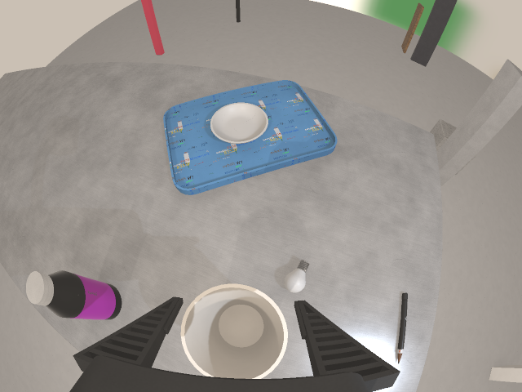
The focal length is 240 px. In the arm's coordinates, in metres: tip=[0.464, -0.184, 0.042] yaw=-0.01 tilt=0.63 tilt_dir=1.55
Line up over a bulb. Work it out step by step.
Bulb: at (297, 278)
Spot straight below the gripper: (245, 304)
Offset right in the image ~ 0.056 m
Offset up in the image ~ 0.029 m
Image right, in the arm's axes = (cos(yaw), sin(yaw)) = (cos(-0.01), sin(-0.01)) = (1.000, -0.010)
Image up, in the arm's axes = (-sin(yaw), cos(yaw)) = (0.010, 1.000)
Move = offset right * image right + offset up * image up = 0.056 * (1.000, -0.010) + 0.029 * (0.010, 1.000) = (0.056, 0.028) m
Goal = tip + move = (0.464, -0.184) + (0.056, 0.028) = (0.520, -0.156) m
Distance to move = sqrt(0.056**2 + 0.028**2) = 0.063 m
Lined up already (within 0.02 m)? 0.063 >= 0.02, so no
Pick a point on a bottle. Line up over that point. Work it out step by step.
Bottle: at (73, 296)
Spot straight below the gripper: (245, 304)
Offset right in the image ~ -0.162 m
Offset up in the image ~ -0.014 m, ignoring height (the point only appears above the landing spot because of the viewpoint)
Image right, in the arm's axes = (cos(yaw), sin(yaw)) = (cos(-0.01), sin(-0.01)) = (1.000, -0.010)
Image up, in the arm's axes = (-sin(yaw), cos(yaw)) = (0.010, 1.000)
Move = offset right * image right + offset up * image up = -0.162 * (1.000, -0.010) + (-0.014) * (0.010, 1.000) = (-0.162, -0.012) m
Goal = tip + move = (0.464, -0.184) + (-0.162, -0.012) = (0.302, -0.196) m
Distance to move = sqrt((-0.162)**2 + (-0.012)**2) = 0.162 m
Lined up already (within 0.02 m)? 0.162 >= 0.02, so no
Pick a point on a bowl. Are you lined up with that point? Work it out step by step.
Bowl: at (239, 123)
Spot straight below the gripper: (245, 304)
Offset right in the image ~ -0.018 m
Offset up in the image ~ 0.268 m
Image right, in the arm's axes = (cos(yaw), sin(yaw)) = (cos(-0.01), sin(-0.01)) = (1.000, -0.010)
Image up, in the arm's axes = (-sin(yaw), cos(yaw)) = (0.010, 1.000)
Move = offset right * image right + offset up * image up = -0.018 * (1.000, -0.010) + 0.268 * (0.010, 1.000) = (-0.015, 0.268) m
Goal = tip + move = (0.464, -0.184) + (-0.015, 0.268) = (0.449, 0.084) m
Distance to move = sqrt((-0.015)**2 + 0.268**2) = 0.268 m
Lined up (within 0.02 m)? 0.268 >= 0.02, so no
